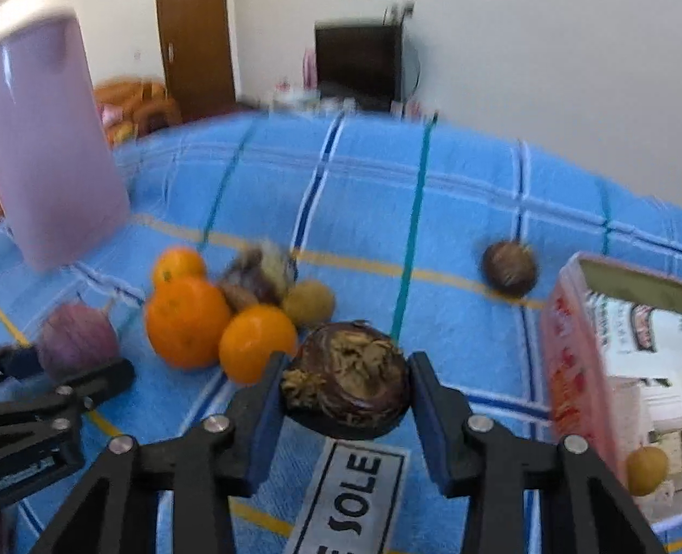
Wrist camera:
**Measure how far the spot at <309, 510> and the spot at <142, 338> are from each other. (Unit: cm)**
Approx. 13.4 cm

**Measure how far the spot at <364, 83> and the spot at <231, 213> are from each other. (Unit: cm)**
Approx. 168.4 cm

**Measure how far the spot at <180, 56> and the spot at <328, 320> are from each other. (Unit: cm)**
Approx. 441.8 cm

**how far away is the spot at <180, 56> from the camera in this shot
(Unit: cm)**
Approx. 305.0 cm

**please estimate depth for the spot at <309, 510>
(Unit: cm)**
Approx. 10.7 cm

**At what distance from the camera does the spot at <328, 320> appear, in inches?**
Approx. 6.9 in

